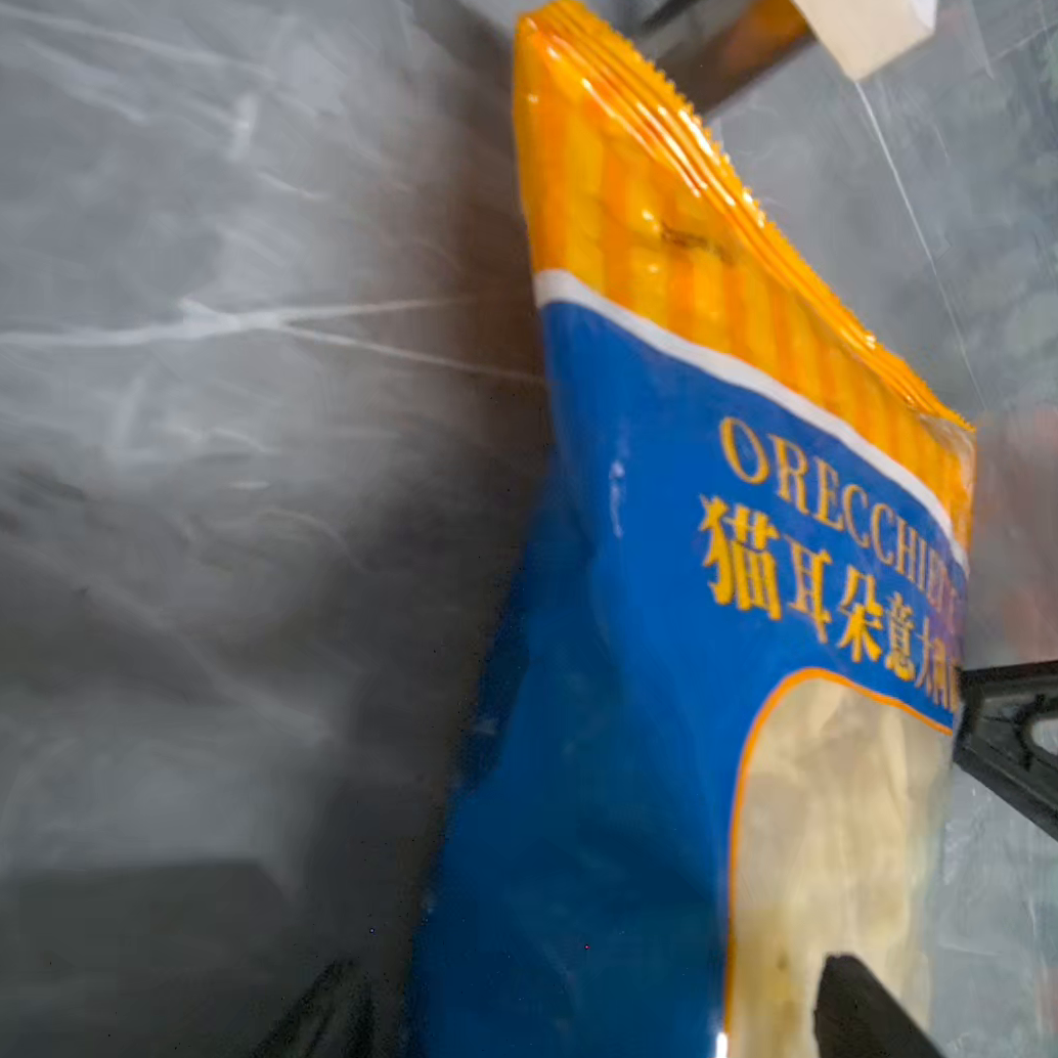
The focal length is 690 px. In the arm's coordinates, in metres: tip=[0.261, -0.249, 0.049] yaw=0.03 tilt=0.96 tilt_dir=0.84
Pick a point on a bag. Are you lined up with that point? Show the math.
Bag: pixel (699, 809)
Where the gripper would land if it went straight down: (595, 1004)
Error right in the image ≈ 0.004 m
Error up in the image ≈ 0.025 m
Image right, in the arm's axes = (cos(yaw), sin(yaw)) = (cos(0.03), sin(0.03)) = (1.000, 0.030)
Image up, in the arm's axes = (-sin(yaw), cos(yaw)) = (-0.030, 1.000)
Move = error right · image right + error up · image up = 0.004 · (1.000, 0.030) + 0.025 · (-0.030, 1.000) = (0.003, 0.025) m
Goal = tip + move = (0.261, -0.249) + (0.003, 0.025) = (0.264, -0.224) m
Length of the move = √(0.003² + 0.025²) = 0.025 m
Lined up (within 0.02 m)? 0.025 ≥ 0.02, so no
